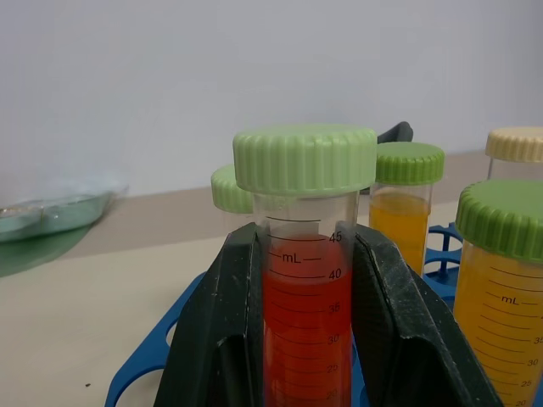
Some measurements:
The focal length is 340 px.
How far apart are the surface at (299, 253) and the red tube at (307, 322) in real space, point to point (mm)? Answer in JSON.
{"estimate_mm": 18}
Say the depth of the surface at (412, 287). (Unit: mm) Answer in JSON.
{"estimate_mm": 66}
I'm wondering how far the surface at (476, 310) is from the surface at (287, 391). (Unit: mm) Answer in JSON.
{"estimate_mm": 63}
